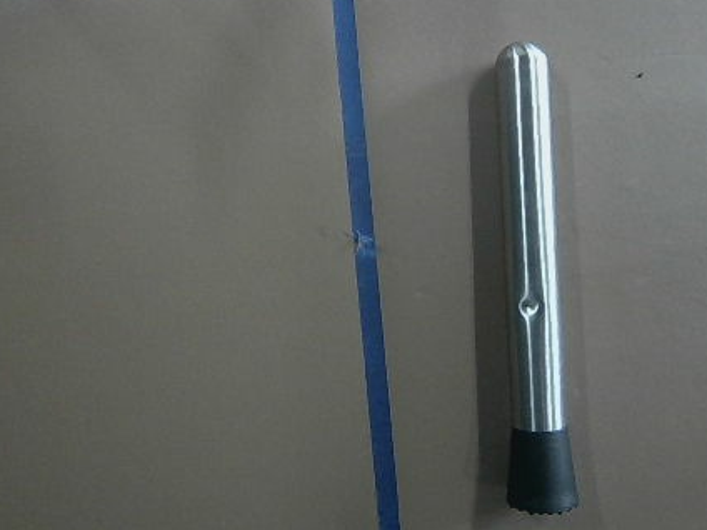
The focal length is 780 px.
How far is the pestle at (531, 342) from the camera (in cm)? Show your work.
Actual span ≈ 20.7 cm
Edge pixels: (512, 44), (543, 514)
Span in the image = √((543 - 512)² + (514 - 44)²) = 471 px
Depth = focal length × actual span / span in the image = 780 × 20.7 / 471 = 34.3 cm
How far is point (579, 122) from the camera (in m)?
0.364
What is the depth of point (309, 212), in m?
0.356
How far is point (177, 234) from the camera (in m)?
0.352
